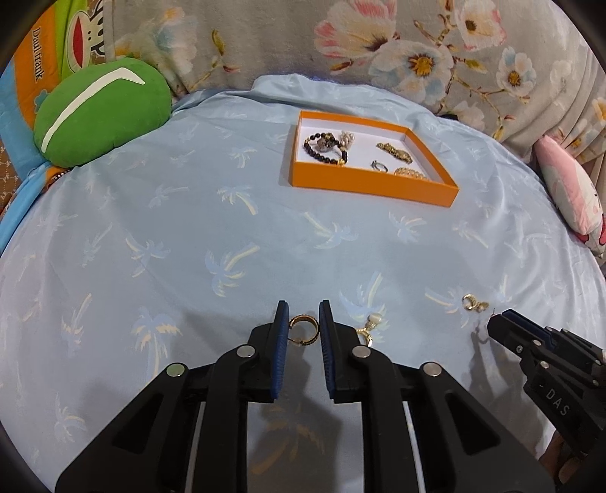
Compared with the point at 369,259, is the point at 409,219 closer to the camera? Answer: Nope
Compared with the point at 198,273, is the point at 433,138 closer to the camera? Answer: Nope
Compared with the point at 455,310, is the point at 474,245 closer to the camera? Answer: Nope
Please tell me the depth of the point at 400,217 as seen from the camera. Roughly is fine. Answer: 0.23 meters
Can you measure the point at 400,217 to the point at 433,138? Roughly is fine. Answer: 0.29 meters
